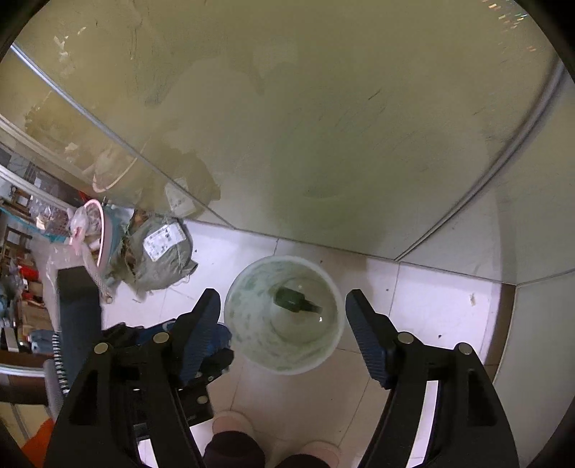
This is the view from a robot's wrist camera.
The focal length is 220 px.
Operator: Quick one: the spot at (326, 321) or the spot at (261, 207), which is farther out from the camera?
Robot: the spot at (326, 321)
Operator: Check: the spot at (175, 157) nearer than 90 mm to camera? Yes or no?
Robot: no
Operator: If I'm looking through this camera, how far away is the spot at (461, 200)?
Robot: about 128 mm
